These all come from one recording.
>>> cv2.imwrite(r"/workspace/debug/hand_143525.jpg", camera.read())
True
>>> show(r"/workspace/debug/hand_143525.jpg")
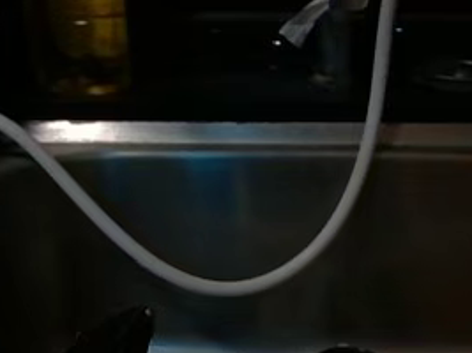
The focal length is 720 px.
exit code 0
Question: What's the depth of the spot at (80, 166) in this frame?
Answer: 54.4 cm

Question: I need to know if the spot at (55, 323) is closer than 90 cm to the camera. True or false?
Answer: True

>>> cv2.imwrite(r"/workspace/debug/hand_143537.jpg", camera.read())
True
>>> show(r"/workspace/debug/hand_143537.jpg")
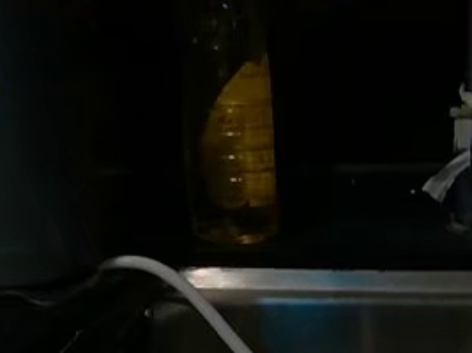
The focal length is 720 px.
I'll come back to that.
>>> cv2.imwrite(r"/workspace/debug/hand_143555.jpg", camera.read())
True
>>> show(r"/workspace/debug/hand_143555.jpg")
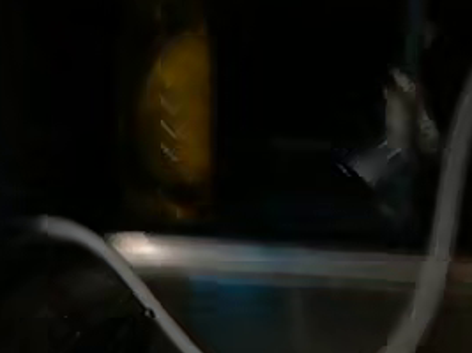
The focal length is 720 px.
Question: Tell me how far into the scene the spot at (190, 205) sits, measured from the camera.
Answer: 62.4 cm

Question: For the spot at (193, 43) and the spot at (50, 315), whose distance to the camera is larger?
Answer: The spot at (193, 43)

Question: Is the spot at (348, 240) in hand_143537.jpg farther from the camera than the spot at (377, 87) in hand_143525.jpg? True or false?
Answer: True

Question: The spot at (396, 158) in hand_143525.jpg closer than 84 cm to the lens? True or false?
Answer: True

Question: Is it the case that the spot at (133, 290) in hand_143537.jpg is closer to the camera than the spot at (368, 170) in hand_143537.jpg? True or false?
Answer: True

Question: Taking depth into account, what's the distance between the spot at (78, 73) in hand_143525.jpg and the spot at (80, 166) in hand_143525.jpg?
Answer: 8.9 cm

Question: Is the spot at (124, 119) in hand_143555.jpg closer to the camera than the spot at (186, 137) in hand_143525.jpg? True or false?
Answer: False

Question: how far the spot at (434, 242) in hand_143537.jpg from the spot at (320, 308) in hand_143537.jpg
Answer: 11.0 cm

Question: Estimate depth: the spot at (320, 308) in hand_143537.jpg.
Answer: 56.2 cm

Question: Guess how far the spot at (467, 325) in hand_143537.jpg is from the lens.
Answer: 53.8 cm

